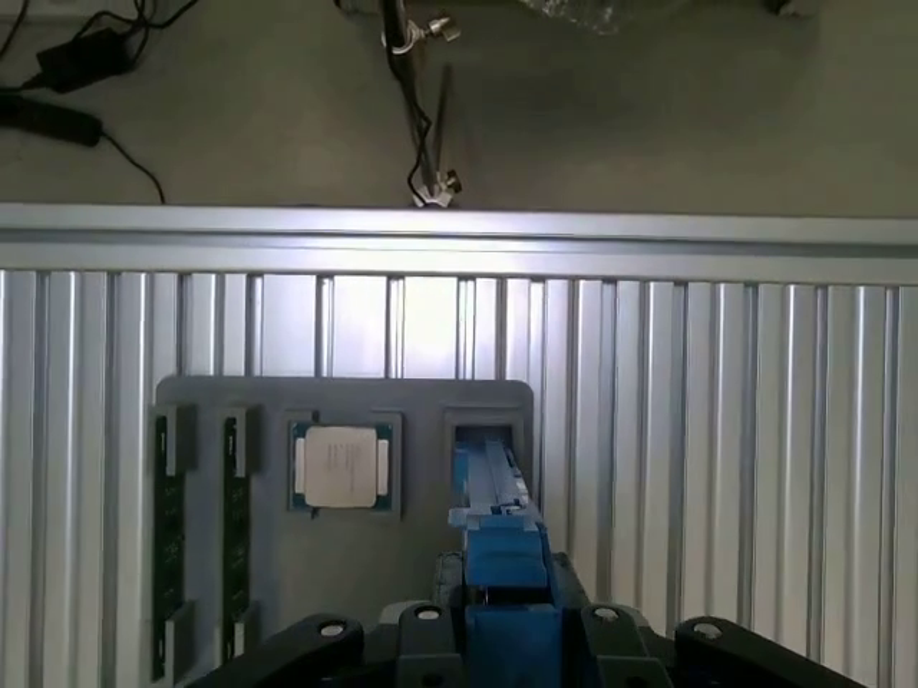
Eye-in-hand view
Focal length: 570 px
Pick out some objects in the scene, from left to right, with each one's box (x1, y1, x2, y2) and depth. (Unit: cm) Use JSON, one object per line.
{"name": "black power adapter", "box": [36, 29, 133, 93], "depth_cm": 114.0}
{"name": "green RAM stick", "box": [152, 413, 185, 681], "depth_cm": 28.7}
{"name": "gray plastic tray", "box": [153, 377, 532, 685], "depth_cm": 30.3}
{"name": "green RAM stick", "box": [221, 413, 250, 664], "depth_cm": 28.6}
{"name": "metal clamp stand", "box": [380, 0, 462, 208], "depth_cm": 38.4}

